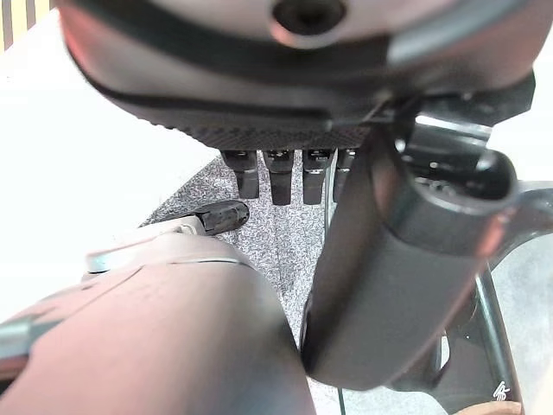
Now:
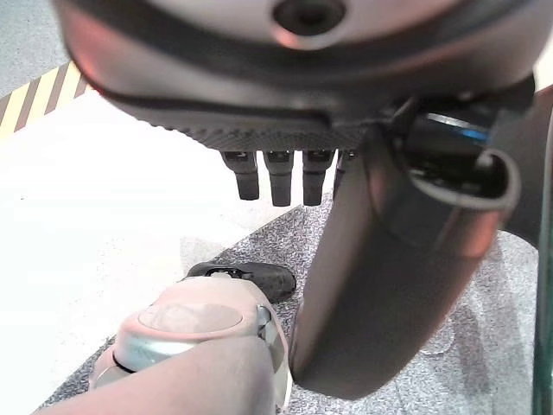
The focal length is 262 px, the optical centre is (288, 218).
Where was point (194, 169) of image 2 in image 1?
[104, 142]
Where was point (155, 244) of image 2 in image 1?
[87, 218]
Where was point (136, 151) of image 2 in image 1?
[39, 134]
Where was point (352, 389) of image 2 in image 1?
on the gripper
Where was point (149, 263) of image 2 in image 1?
[87, 235]
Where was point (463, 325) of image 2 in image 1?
hidden
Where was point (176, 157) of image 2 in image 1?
[82, 133]
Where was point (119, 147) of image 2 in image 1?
[21, 133]
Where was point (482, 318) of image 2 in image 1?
hidden
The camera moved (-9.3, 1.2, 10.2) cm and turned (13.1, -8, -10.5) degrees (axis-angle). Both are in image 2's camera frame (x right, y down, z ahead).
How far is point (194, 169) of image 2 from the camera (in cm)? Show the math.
In image 1: (104, 142)
Lens distortion: small
Corrected for the turn = (104, 142) rotated by (-13.1, 8, 10.5) degrees = (170, 182)
Disparity in x = 170 − 194 = -24 px
Pixels from centre = 170 − 288 = -118 px
Depth = (focal length × move right − pixels from centre × move ahead) ÷ disparity = (262 × (-9.3) − (-118) × 10.2) ÷ (-24) = (-2436.6 − (-1203.6)) ÷ (-24) = -1233 ÷ (-24) = 51.4 cm
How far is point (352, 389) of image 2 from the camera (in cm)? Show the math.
In image 1: it moves with the camera, so can't triangulate
Estimated depth ≈ 9.2 cm
